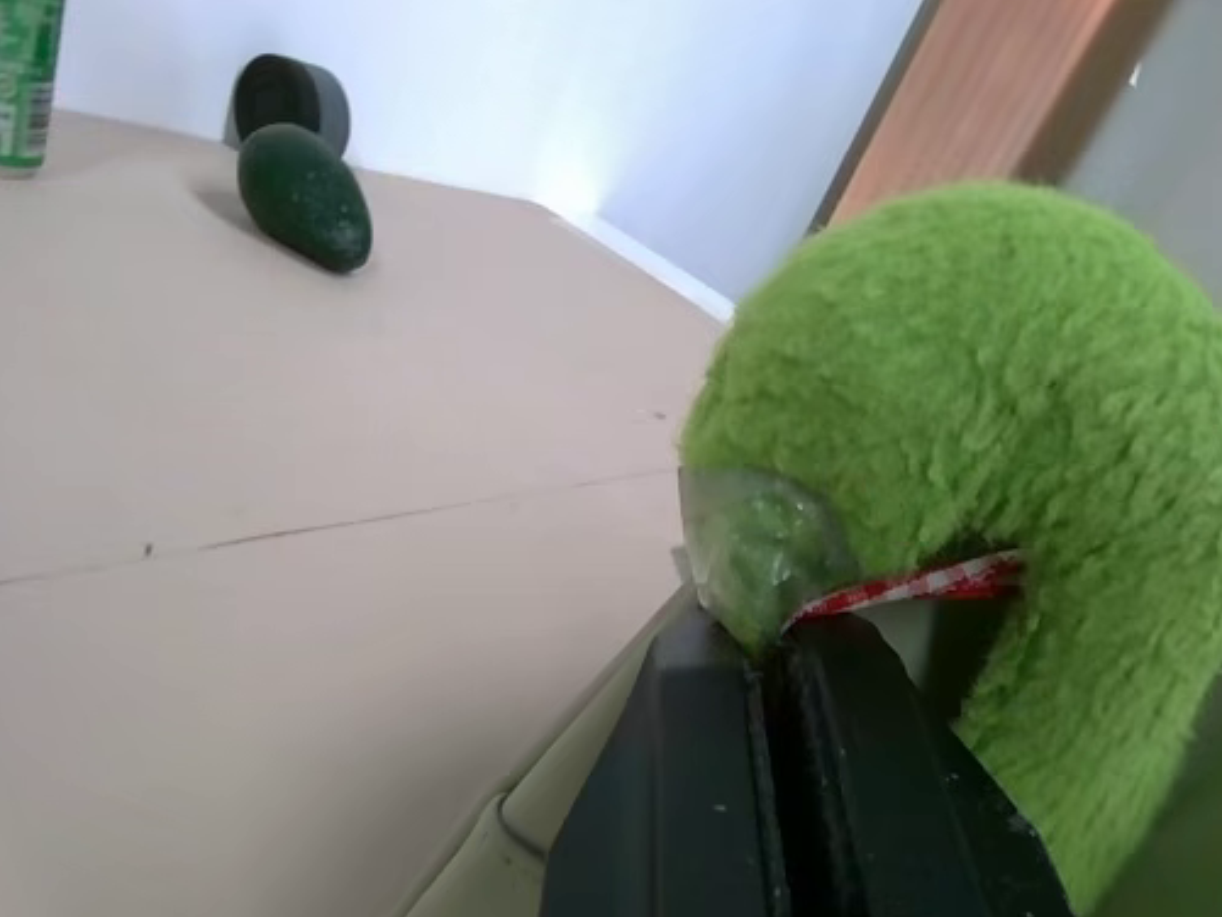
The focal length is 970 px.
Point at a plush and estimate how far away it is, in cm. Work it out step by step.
Location: (984, 362)
Endpoints: (816, 237), (1211, 681)
Size in the image = sqrt((1211 - 816)^2 + (681 - 237)^2) = 594 px
Physical size: about 5.4 cm
Depth = focal length * physical size / size in the image = 970 * 5.4 / 594 = 8.8 cm
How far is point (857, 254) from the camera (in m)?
0.083
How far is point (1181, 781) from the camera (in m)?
0.099
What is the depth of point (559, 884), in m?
0.064
